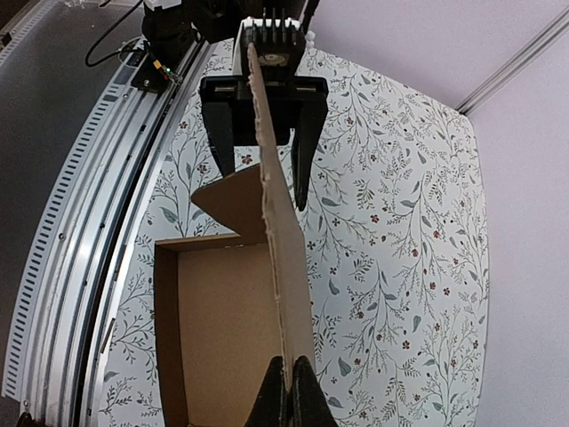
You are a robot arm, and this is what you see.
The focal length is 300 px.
So how far away from us is point (342, 12) in this picture?
=> 584 mm
Tell me the distance from the camera to point (510, 310).
=> 484 mm
Depth to point (295, 142), please.
=> 221 mm
